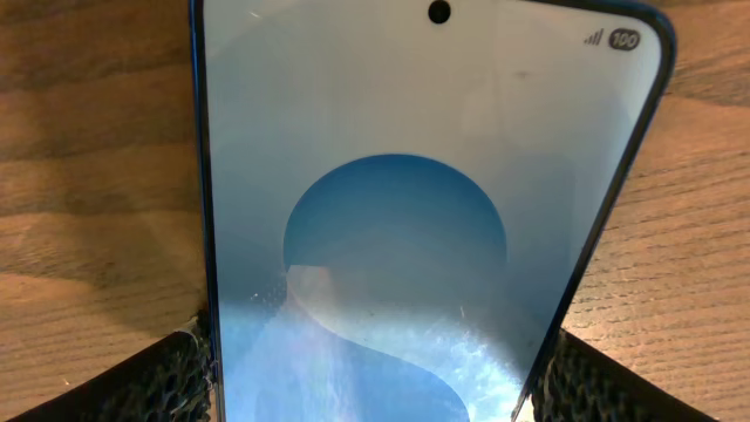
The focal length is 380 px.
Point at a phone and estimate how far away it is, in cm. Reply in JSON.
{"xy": [423, 127], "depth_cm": 6.4}
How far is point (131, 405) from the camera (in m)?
0.067
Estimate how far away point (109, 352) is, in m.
0.099
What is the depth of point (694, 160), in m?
0.074
